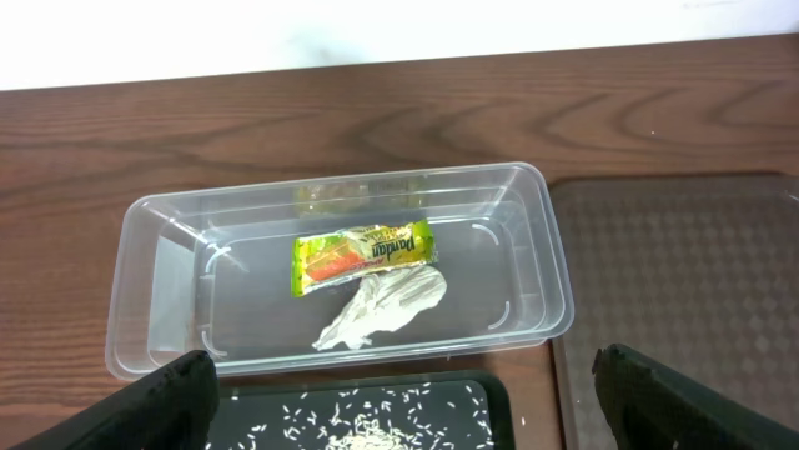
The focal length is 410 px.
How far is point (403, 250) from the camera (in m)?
0.37
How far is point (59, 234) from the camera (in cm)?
40.9
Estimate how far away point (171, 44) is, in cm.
42.8
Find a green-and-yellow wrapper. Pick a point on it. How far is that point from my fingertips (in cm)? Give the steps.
Where the fingertips would meet: pixel (398, 369), depth: about 9.5 cm
Green-and-yellow wrapper: pixel (337, 256), depth: about 37.3 cm
Forward = object depth - fingertip depth = 37.3 - 9.5 = 27.8 cm
Right of the fingertips: about -5.9 cm
Down from the fingertips: about -0.5 cm
Distance = sqrt(forward^2 + right^2 + down^2) = sqrt(27.8^2 + (-5.9)^2 + (-0.5)^2) = 28.4 cm
